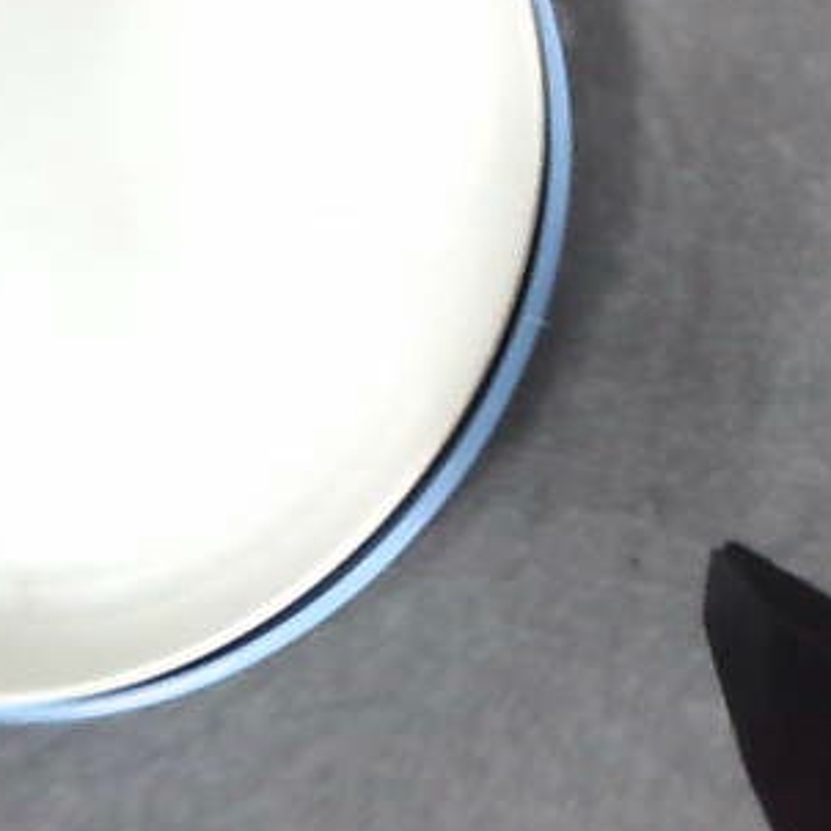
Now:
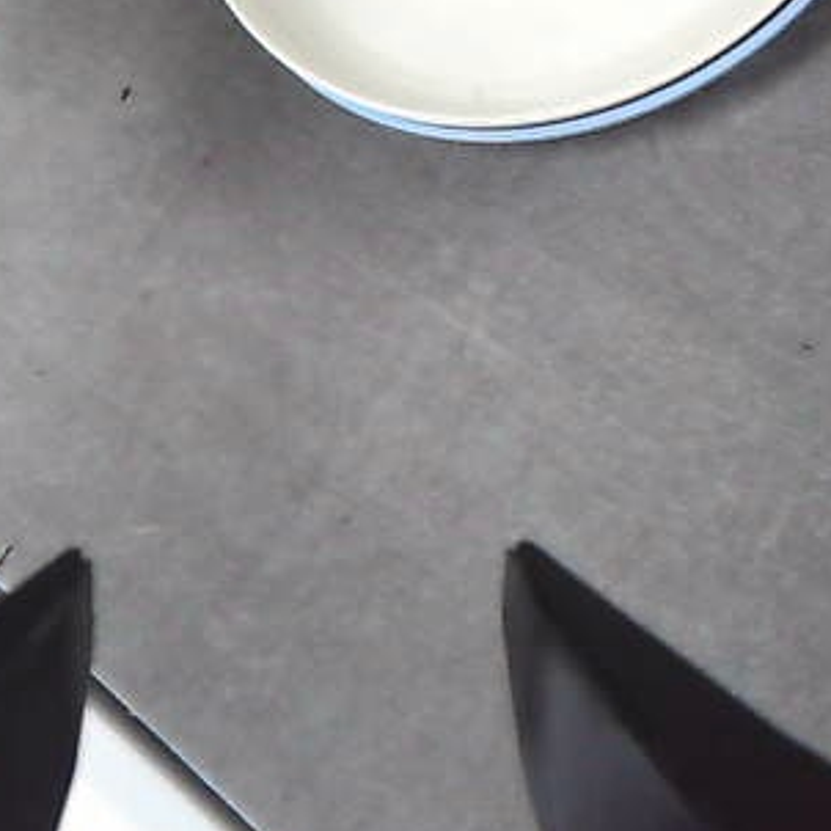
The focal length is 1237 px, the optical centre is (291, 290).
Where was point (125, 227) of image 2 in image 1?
out of view
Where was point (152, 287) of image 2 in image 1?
out of view
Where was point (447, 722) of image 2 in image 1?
out of view
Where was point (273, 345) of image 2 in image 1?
out of view
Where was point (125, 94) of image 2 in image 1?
out of view
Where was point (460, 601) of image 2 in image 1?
out of view
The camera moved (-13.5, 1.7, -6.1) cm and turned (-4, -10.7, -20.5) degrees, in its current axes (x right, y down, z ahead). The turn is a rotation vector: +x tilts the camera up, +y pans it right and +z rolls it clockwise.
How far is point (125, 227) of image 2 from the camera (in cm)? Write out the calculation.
Match in image 1: out of view, so can't triangulate
Estimated depth ≈ 40.7 cm
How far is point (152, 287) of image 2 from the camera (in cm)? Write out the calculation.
Match in image 1: out of view, so can't triangulate
Estimated depth ≈ 39.6 cm
